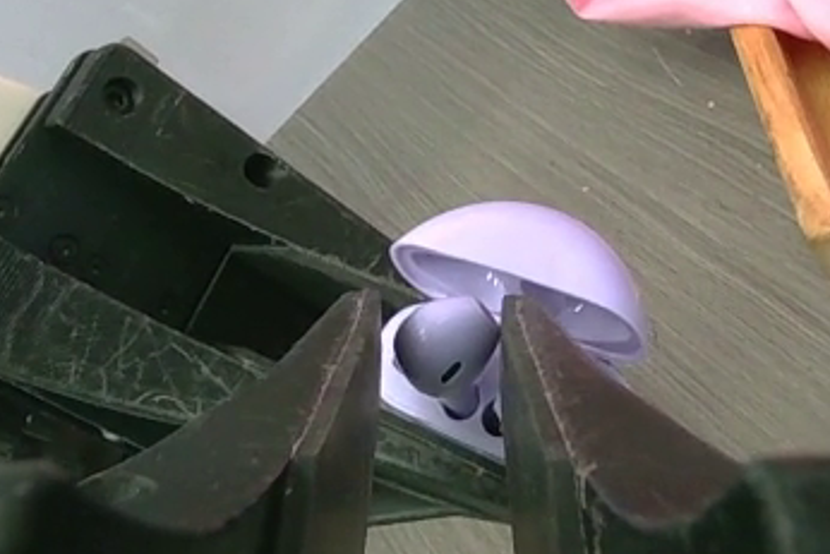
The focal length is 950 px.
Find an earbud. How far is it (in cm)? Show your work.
Position in the image: (447, 341)
Edges: (429, 394), (459, 298)
Size in the image = √((459 - 429)² + (394 - 298)²) = 101 px
Real size ≈ 1.7 cm
Depth = focal length × real size / size in the image = 950 × 1.7 / 101 = 16.0 cm
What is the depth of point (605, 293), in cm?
14.5
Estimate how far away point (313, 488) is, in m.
0.08
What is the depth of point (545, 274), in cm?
14.7
